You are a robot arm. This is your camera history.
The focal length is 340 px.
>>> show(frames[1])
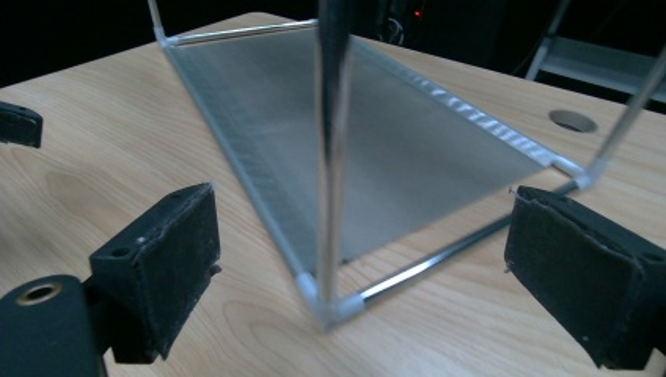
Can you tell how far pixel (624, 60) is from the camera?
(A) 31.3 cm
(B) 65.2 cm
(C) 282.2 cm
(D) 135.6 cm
(D) 135.6 cm
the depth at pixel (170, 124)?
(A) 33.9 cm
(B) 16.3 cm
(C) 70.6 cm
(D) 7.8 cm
(A) 33.9 cm
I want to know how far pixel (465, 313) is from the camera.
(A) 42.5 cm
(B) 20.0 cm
(B) 20.0 cm
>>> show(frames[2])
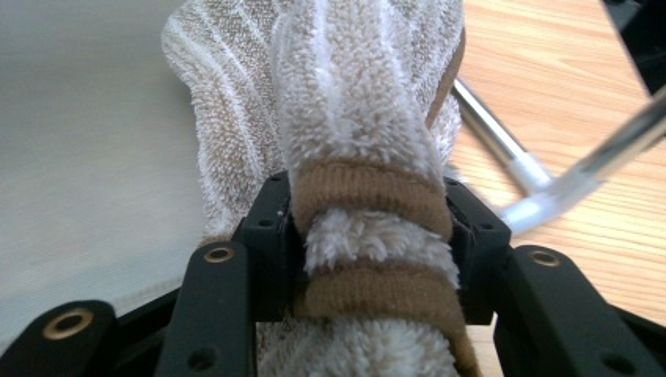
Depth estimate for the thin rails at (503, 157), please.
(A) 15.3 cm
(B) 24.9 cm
(A) 15.3 cm
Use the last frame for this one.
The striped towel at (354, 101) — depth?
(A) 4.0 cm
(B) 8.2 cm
(B) 8.2 cm
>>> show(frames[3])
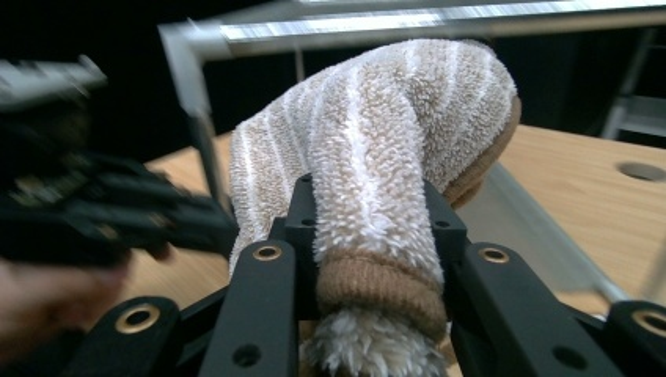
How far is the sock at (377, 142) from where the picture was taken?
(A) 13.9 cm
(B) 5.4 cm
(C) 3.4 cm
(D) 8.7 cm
(D) 8.7 cm
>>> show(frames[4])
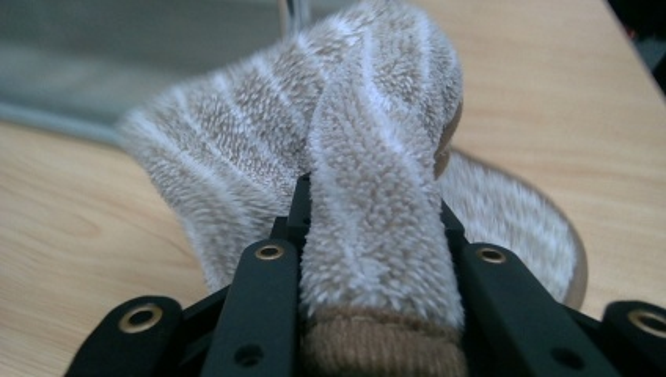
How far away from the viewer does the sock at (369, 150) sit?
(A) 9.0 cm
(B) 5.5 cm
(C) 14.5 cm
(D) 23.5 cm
(A) 9.0 cm
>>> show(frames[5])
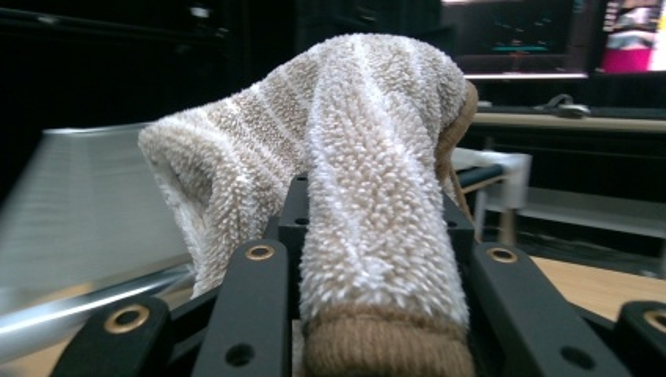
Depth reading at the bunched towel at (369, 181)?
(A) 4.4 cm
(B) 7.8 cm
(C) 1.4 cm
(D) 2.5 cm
(B) 7.8 cm
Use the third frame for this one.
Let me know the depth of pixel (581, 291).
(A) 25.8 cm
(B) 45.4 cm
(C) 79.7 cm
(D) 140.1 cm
(A) 25.8 cm
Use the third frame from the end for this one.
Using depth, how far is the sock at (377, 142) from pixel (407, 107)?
1.7 cm
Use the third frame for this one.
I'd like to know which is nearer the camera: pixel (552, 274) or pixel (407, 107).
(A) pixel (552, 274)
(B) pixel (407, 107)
(B) pixel (407, 107)
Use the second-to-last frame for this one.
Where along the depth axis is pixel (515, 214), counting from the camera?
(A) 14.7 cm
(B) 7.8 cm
(A) 14.7 cm
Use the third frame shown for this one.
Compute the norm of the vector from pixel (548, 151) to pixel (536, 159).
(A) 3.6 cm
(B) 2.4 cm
(A) 3.6 cm
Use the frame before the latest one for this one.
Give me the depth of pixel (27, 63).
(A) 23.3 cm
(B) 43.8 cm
(A) 23.3 cm
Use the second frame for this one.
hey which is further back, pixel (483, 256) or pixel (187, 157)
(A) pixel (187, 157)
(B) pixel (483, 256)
(A) pixel (187, 157)
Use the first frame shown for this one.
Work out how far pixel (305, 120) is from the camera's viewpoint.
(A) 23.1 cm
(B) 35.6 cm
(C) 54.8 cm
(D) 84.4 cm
(B) 35.6 cm
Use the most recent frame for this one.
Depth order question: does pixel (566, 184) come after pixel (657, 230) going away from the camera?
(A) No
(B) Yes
(B) Yes
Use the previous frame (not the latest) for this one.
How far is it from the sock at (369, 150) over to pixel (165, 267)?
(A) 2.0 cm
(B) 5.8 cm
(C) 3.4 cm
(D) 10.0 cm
(D) 10.0 cm
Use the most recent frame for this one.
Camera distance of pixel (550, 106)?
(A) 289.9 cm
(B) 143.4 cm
(B) 143.4 cm
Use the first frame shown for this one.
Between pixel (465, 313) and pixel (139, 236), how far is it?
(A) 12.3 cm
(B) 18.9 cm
(B) 18.9 cm
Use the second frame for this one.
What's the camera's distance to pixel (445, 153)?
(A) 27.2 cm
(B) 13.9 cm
(B) 13.9 cm
